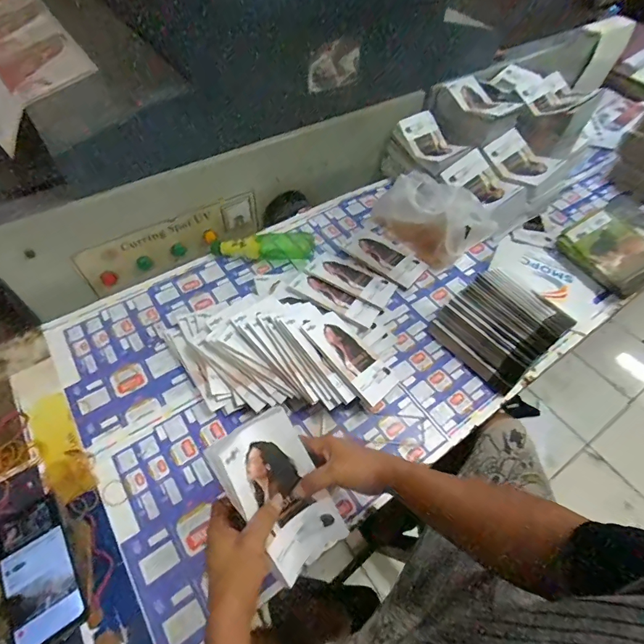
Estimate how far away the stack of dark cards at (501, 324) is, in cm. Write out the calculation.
Endpoints: (459, 292), (537, 361)
True span ≈ 19.6 cm
Span in the image = √((537 - 459)² + (361 - 292)²) = 104 px
Focal length ≈ 380 px
Depth = focal length · true span / span in the image = 380 · 19.6 / 104 = 71.6 cm
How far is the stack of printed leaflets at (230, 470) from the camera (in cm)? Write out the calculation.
Endpoints: (238, 427), (315, 559)
True span ≈ 18.2 cm
Span in the image = √((315 - 238)² + (559 - 427)²) = 153 px
Depth = focal length · true span / span in the image = 380 · 18.2 / 153 = 45.2 cm
